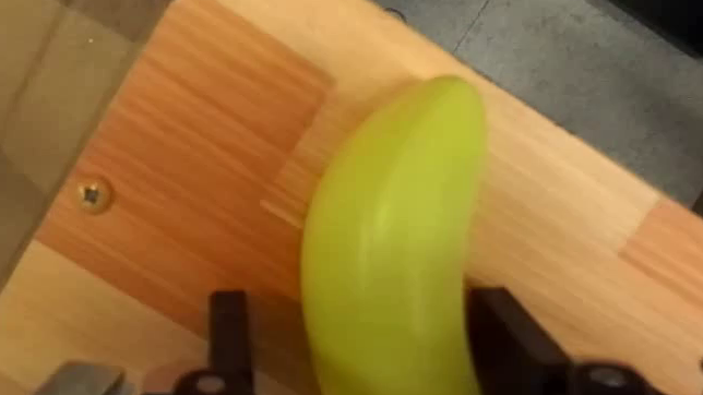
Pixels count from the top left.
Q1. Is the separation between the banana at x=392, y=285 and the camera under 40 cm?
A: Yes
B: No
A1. A

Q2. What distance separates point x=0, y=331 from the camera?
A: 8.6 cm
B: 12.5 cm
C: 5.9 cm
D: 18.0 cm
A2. D

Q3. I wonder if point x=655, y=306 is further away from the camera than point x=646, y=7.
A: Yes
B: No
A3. B

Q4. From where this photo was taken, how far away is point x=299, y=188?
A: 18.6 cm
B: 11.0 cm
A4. A

